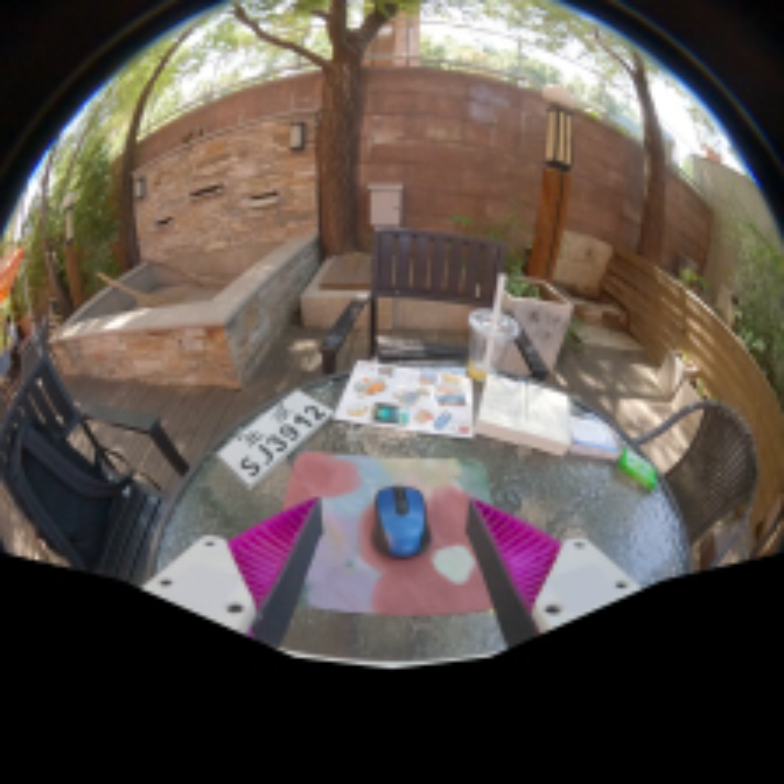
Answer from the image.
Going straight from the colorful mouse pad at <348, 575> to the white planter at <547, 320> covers 167.3 centimetres.
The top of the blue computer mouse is 3.6 centimetres above the table.
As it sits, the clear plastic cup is 10.8 centimetres tall.
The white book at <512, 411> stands 3.0 centimetres high.
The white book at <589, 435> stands 2.1 centimetres high.
